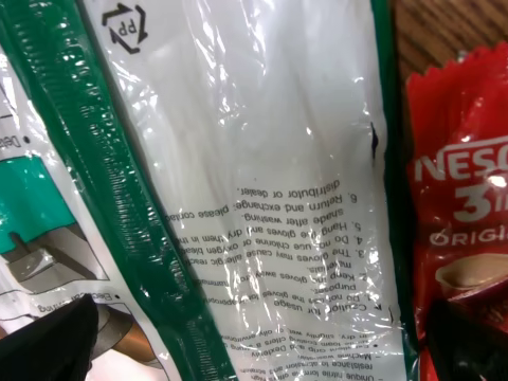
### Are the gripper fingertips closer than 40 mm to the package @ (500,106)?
nope

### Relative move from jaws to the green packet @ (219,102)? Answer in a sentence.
I'd say 9 mm left, 58 mm up and 2 mm forward.

